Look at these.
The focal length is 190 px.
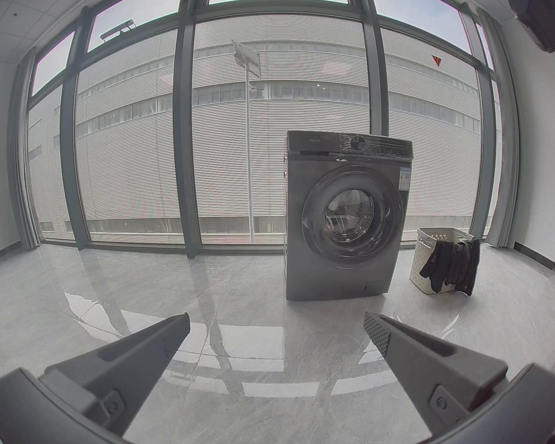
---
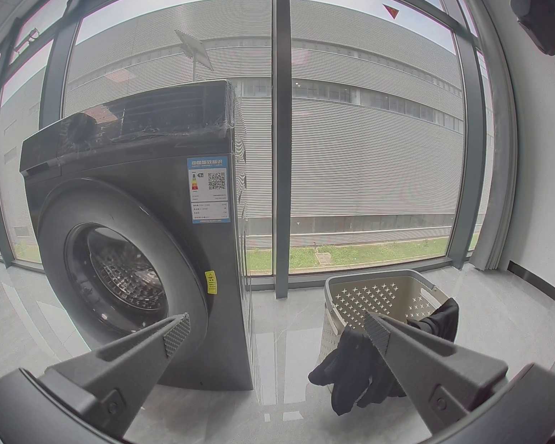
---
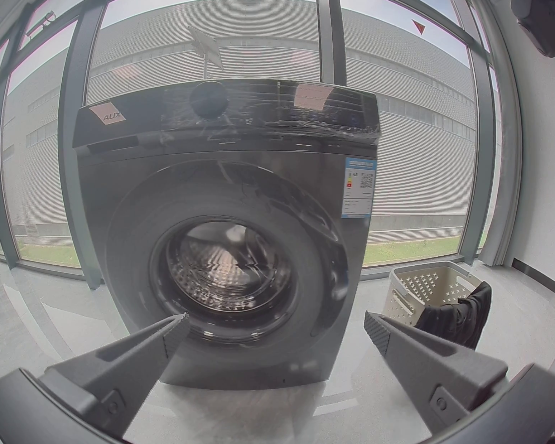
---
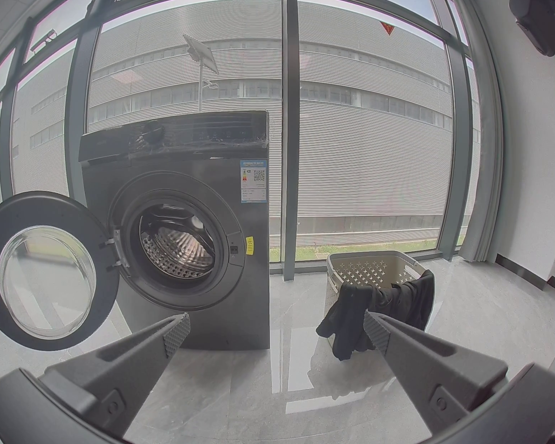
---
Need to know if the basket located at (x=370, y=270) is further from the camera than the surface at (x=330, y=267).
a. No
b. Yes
b
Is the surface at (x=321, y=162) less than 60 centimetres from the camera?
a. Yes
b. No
b
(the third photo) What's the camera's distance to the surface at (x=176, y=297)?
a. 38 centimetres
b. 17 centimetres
a
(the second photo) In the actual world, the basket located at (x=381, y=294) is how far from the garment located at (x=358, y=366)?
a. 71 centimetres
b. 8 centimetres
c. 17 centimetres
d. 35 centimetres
d
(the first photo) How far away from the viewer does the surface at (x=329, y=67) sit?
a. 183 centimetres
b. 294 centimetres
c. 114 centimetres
c
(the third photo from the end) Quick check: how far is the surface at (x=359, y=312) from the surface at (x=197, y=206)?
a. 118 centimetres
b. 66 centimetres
b
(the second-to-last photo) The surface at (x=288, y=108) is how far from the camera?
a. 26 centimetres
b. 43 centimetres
a
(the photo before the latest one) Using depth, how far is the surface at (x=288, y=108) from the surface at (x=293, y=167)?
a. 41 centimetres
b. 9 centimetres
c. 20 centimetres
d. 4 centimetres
b
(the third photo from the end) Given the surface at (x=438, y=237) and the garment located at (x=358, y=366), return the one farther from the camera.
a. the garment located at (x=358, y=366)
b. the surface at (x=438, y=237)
b
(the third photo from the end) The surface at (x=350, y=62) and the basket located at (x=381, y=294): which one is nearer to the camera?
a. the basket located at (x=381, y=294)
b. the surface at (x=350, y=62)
a
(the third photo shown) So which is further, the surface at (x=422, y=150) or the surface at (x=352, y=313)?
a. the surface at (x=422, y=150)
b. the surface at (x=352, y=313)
a
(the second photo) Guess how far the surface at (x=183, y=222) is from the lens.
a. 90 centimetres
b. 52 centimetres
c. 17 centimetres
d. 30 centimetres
d
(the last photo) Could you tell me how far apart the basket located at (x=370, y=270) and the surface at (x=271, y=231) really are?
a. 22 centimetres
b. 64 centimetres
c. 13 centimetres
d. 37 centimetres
b
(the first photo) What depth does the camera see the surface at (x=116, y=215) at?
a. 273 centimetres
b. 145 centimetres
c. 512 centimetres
b
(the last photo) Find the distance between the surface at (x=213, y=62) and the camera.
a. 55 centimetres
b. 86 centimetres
b
